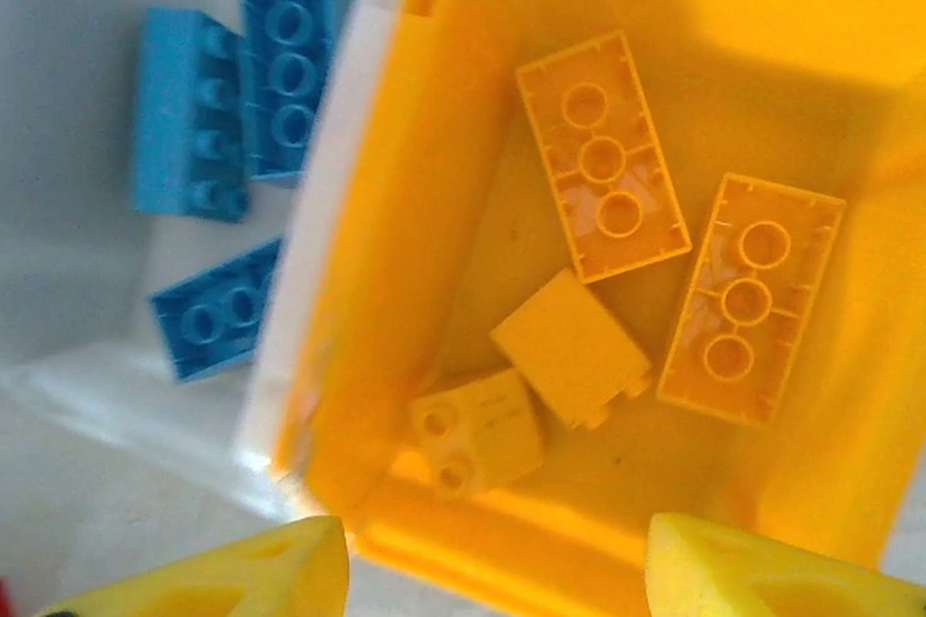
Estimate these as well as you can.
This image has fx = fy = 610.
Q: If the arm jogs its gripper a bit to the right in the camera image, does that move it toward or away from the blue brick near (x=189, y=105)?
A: away from
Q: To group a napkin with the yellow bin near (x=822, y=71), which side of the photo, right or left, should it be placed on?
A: right
